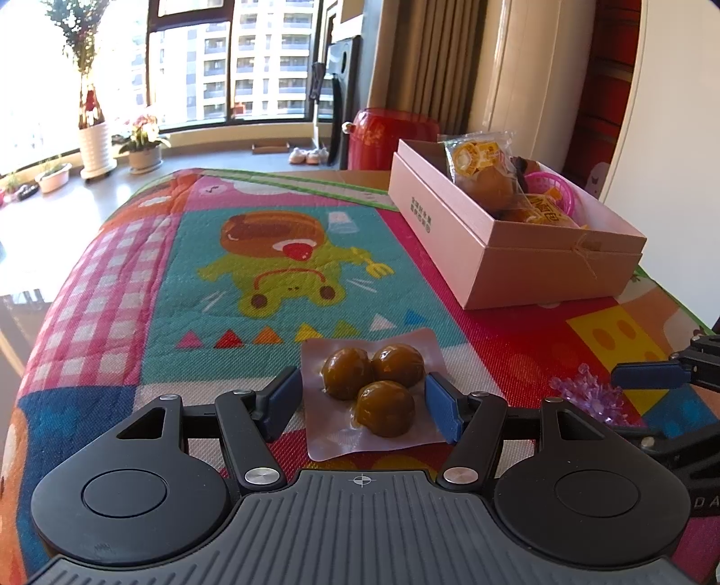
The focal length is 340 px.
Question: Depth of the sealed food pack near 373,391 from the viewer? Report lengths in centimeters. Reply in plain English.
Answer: The sealed food pack near 373,391 sits 14.0 cm from the camera.

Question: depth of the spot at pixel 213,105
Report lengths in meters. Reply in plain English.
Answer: The spot at pixel 213,105 is at a depth of 2.303 m.

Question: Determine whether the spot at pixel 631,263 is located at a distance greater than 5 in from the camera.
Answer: Yes.

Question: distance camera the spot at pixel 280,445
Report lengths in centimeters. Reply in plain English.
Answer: From the lens, the spot at pixel 280,445 is about 13.6 cm away.

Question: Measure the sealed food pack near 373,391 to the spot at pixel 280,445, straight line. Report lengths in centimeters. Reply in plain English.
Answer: The real-world distance between the sealed food pack near 373,391 and the spot at pixel 280,445 is approximately 4.8 cm.

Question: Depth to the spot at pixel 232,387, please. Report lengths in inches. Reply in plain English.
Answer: In camera coordinates, the spot at pixel 232,387 has a depth of 6.2 in.

